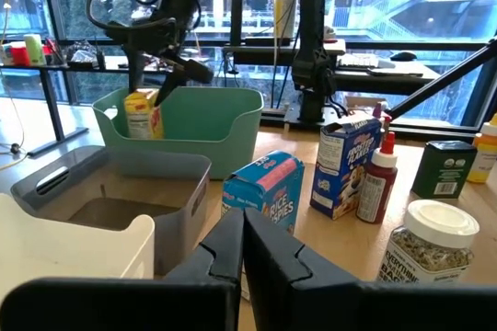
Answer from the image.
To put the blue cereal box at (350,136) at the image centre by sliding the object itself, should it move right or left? left
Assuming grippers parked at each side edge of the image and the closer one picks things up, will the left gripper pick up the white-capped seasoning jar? no
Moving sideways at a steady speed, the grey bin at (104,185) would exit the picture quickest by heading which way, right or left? left
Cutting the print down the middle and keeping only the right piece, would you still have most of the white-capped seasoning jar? yes
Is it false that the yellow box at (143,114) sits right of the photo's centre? yes
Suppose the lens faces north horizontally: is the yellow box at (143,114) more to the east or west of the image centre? west
